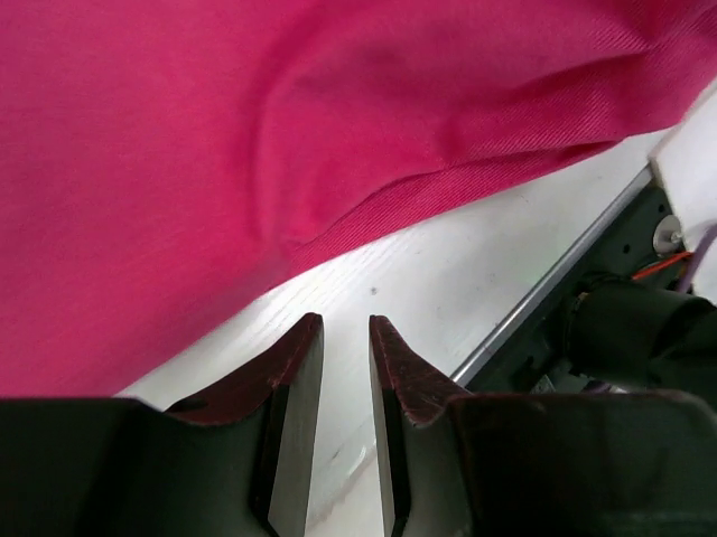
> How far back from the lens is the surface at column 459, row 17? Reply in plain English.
In this image, the depth of the surface at column 459, row 17 is roughly 19.4cm.
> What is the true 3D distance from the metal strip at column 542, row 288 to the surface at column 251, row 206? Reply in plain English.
The surface at column 251, row 206 lies at a distance from the metal strip at column 542, row 288 of about 18.1cm.
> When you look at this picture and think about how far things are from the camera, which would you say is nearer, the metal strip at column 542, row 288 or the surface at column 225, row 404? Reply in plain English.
Between the surface at column 225, row 404 and the metal strip at column 542, row 288, the nearer to the camera turns out to be the surface at column 225, row 404.
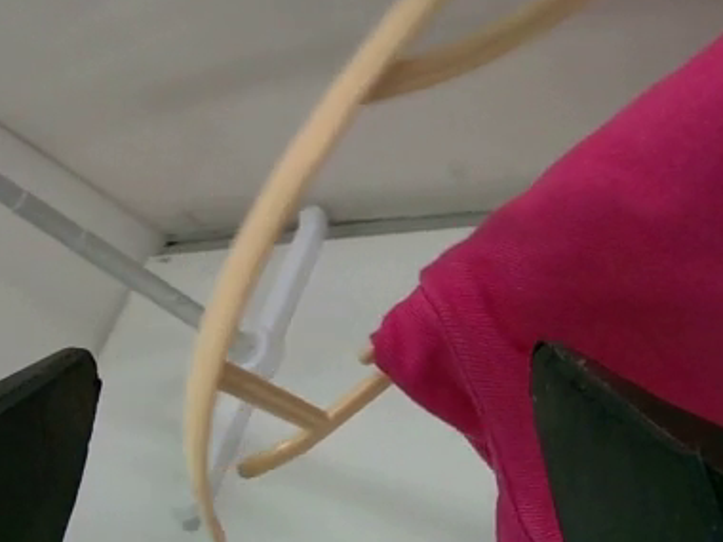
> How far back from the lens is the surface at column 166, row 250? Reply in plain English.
In this image, the depth of the surface at column 166, row 250 is roughly 112.7cm.
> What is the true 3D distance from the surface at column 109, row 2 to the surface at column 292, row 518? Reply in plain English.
The surface at column 292, row 518 lies at a distance from the surface at column 109, row 2 of about 49.5cm.
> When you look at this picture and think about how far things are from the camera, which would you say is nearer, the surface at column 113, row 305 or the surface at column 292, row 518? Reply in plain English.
Between the surface at column 292, row 518 and the surface at column 113, row 305, the nearer to the camera turns out to be the surface at column 292, row 518.
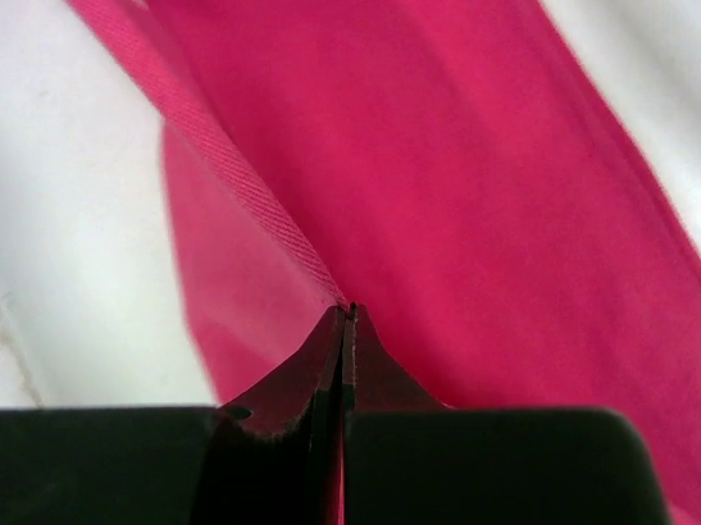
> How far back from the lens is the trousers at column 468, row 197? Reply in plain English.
In this image, the depth of the trousers at column 468, row 197 is roughly 27.9cm.
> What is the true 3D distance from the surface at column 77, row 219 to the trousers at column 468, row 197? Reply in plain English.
The trousers at column 468, row 197 lies at a distance from the surface at column 77, row 219 of about 26.7cm.
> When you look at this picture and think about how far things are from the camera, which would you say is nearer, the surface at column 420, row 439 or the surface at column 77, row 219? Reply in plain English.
Between the surface at column 77, row 219 and the surface at column 420, row 439, the nearer to the camera turns out to be the surface at column 420, row 439.
